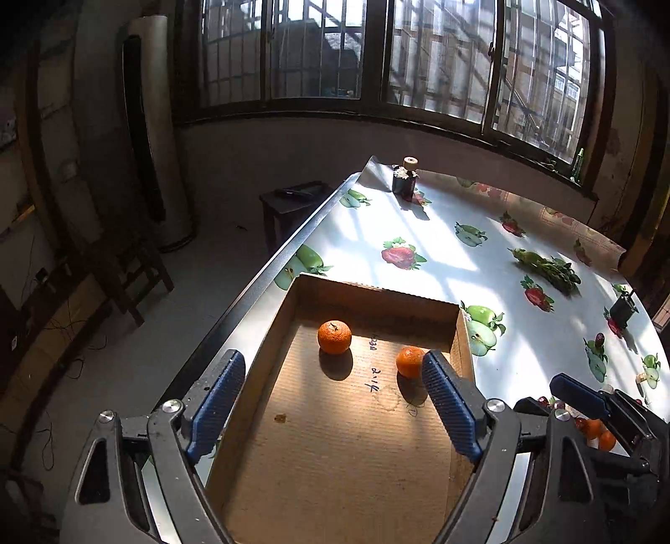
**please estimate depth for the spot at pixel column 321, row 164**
Approximately 1296 millimeters

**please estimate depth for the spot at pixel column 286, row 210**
Approximately 1076 millimeters

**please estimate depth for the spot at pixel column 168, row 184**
Approximately 1357 millimeters

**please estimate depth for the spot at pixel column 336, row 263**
Approximately 385 millimeters

